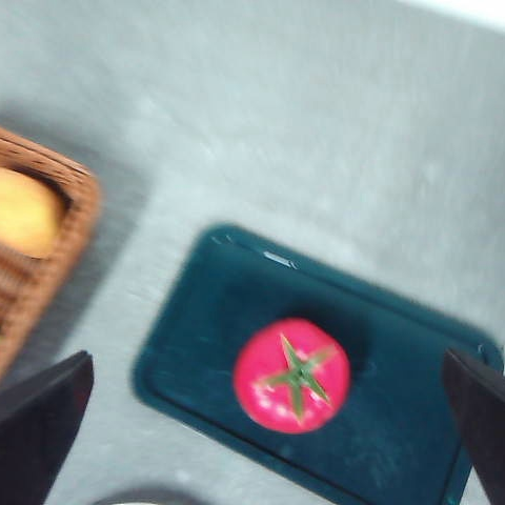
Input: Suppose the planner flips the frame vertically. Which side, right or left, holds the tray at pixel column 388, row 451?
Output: right
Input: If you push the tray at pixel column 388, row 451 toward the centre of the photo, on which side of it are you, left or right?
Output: right
